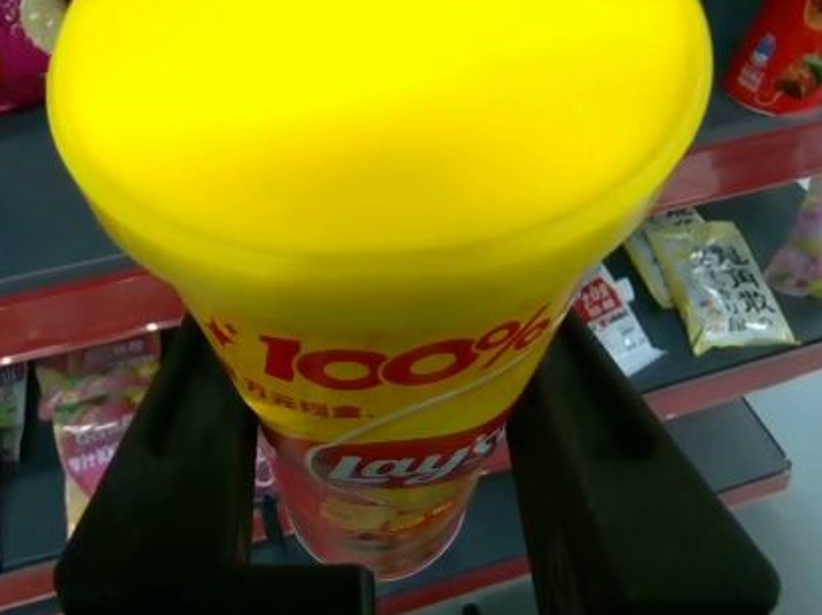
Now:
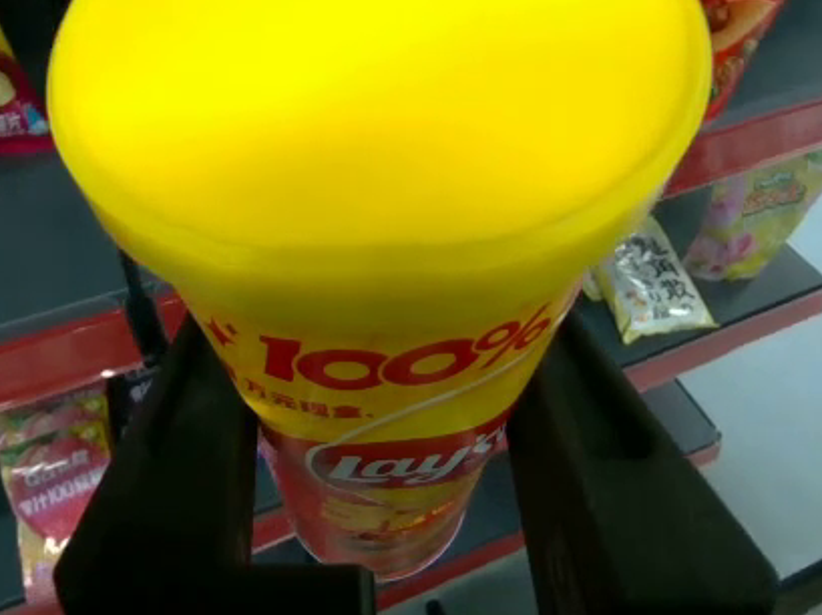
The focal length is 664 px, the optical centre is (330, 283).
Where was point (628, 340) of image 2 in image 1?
[698, 351]
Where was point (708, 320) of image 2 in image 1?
[789, 337]
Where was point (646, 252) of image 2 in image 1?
[724, 260]
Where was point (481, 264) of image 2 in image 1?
on the gripper
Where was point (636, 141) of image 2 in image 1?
on the gripper
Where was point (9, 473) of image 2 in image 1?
[61, 430]
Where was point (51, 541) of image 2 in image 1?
hidden
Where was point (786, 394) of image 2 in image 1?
out of view
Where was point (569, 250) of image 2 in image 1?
on the gripper
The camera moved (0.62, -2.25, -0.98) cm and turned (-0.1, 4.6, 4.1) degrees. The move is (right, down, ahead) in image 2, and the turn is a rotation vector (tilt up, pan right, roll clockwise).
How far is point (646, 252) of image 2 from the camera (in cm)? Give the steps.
In image 1: (724, 260)
Lens distortion: small
Corrected for the turn = (724, 260) rotated by (0.1, -4.6, -4.1) degrees = (653, 235)
Disparity in y = 235 - 252 = -17 px
Pixels from centre = 235 - 283 = -48 px
Depth = (focal length * move down - pixels from centre * move ahead) / disparity = (664 * (-2.25) - (-48) * (-0.98)) / (-17) = (-1494 - 47.04) / (-17) = -1541.04 / (-17) = 90.6 cm
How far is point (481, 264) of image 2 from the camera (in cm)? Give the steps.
In image 1: it moves with the camera, so can't triangulate
Depth ~ 5.1 cm
